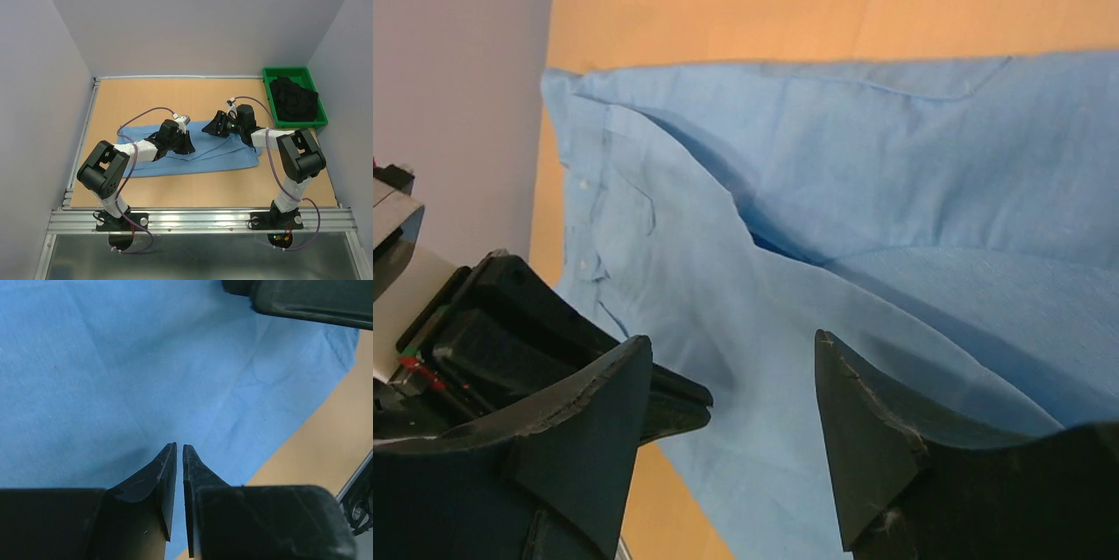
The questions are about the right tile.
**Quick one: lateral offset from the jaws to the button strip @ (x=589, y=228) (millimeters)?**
left by 152

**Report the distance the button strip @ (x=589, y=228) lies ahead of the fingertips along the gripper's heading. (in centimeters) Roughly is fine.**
26

